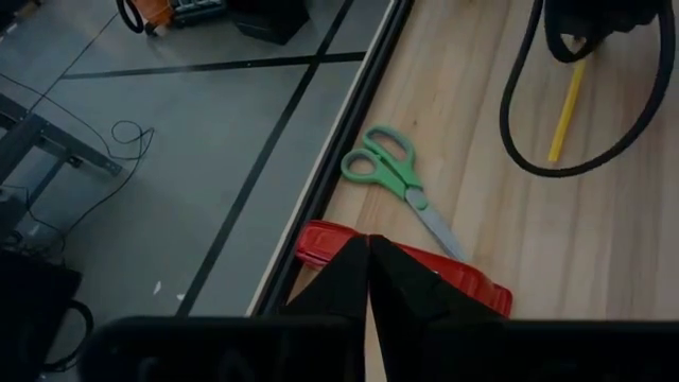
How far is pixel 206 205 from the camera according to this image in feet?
5.79

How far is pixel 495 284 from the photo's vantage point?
0.866 feet

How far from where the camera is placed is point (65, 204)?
7.606 ft

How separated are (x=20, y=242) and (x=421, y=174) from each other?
9.326 feet

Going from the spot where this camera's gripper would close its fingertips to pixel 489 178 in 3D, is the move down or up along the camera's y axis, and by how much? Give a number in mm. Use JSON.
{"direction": "up", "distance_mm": 33}

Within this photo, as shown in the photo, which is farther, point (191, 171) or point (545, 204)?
point (191, 171)

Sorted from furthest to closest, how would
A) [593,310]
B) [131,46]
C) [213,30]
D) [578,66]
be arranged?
[131,46] > [213,30] > [578,66] > [593,310]

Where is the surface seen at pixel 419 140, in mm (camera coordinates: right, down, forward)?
(83, -58, 369)

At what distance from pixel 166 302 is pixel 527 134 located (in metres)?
1.65

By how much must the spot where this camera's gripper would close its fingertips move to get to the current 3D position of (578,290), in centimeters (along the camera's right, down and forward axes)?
(16.1, 5.0, 13.6)

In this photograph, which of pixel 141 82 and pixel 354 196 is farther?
pixel 141 82

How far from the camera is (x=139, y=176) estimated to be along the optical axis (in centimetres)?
215.3

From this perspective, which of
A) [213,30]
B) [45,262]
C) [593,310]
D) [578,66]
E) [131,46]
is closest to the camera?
[593,310]

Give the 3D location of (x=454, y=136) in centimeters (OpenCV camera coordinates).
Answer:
(11.6, -6.0, 35.4)

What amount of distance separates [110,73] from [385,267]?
397.7cm

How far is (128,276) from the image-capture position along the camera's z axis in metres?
1.73

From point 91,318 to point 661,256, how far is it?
209.7cm

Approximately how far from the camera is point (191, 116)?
2.27 metres

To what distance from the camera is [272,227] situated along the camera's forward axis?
4.942 ft

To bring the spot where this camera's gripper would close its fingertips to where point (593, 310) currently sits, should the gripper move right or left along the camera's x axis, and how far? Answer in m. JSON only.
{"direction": "right", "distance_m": 0.165}

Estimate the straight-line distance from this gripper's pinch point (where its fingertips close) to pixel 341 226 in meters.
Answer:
0.19

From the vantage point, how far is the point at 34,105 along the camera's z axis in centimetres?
328.5

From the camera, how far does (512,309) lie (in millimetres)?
256

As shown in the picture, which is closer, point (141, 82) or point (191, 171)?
point (191, 171)

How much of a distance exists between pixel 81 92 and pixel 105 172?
1480 millimetres

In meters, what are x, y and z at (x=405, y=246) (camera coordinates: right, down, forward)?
(0.048, 0.040, 0.260)

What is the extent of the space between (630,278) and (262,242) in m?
1.37
